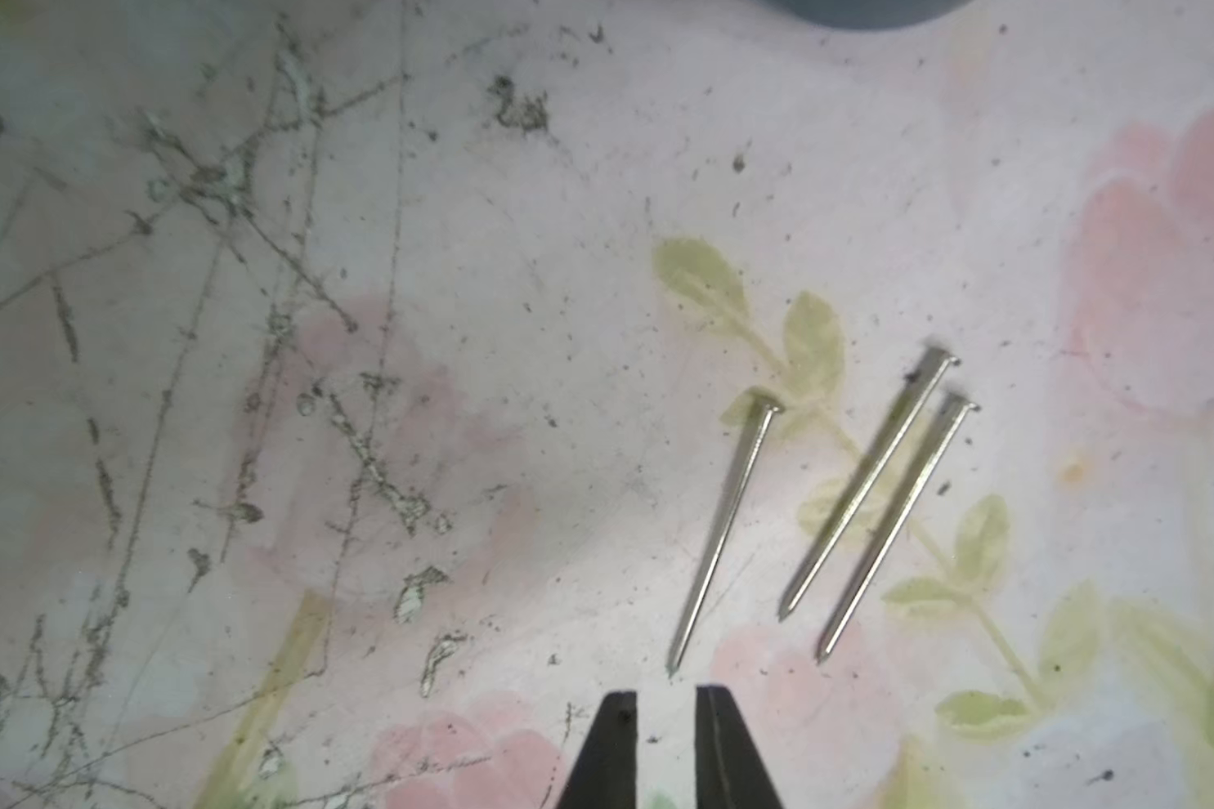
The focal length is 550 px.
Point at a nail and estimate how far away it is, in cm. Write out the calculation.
Pixel: (957, 404)
Edge pixels: (820, 642), (965, 398)
Span in pixels = sqrt((965 - 820)**2 + (642 - 398)**2) = 284 px
True span ~ 6.9 cm
Depth = focal length * true span / span in pixels = 550 * 6.9 / 284 = 13.4 cm
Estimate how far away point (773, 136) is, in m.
0.118
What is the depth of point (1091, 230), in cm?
12.5
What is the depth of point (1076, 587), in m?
0.146
